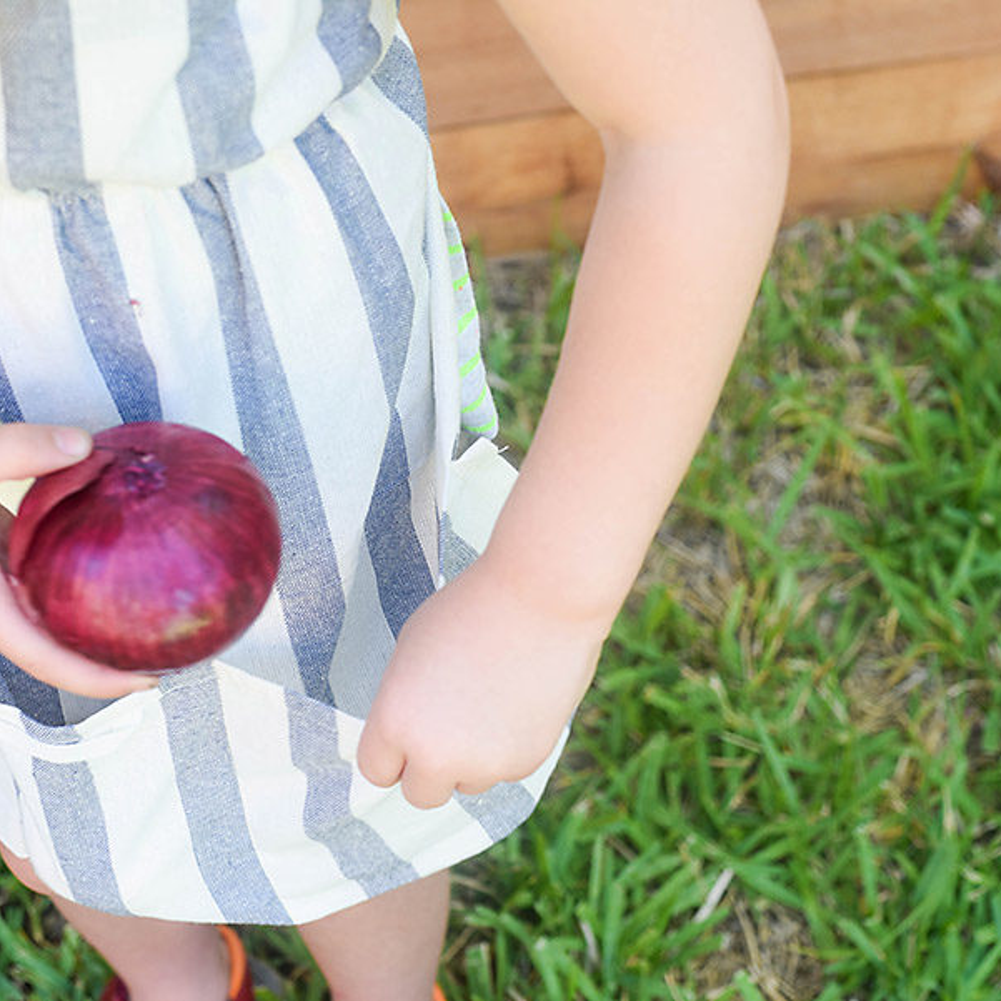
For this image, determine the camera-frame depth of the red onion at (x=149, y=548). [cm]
About 64.8 centimetres.
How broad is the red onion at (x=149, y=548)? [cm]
8.0 centimetres
